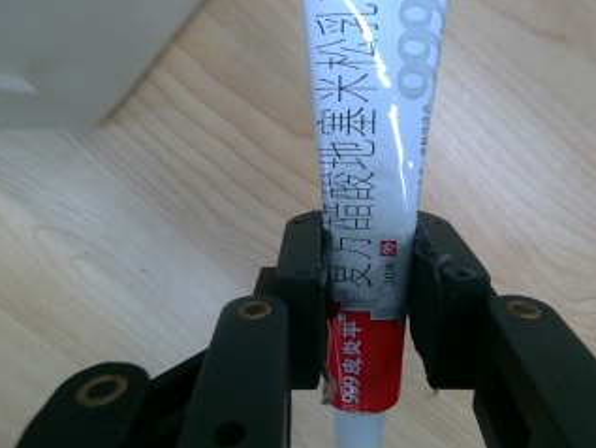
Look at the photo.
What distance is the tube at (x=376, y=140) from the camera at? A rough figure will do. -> 3 in
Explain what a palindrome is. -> A palindrome is a word or phrase that reads the same forwards and backwards, such as "level".
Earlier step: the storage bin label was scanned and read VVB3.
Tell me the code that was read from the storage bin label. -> The storage bin label read VVB3.
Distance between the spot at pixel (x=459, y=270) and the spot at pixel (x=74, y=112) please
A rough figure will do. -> 6 in
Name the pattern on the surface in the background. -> Light wood grain
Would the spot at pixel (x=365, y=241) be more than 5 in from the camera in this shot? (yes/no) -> no
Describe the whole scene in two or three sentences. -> A black gripper holds a white and red tube with Chinese writing and the number 999 on it, its cap pointing toward the bottom of the view. Below is a pale surface with a wood-grain look. Part of a plain light grey object shows in the top left corner.
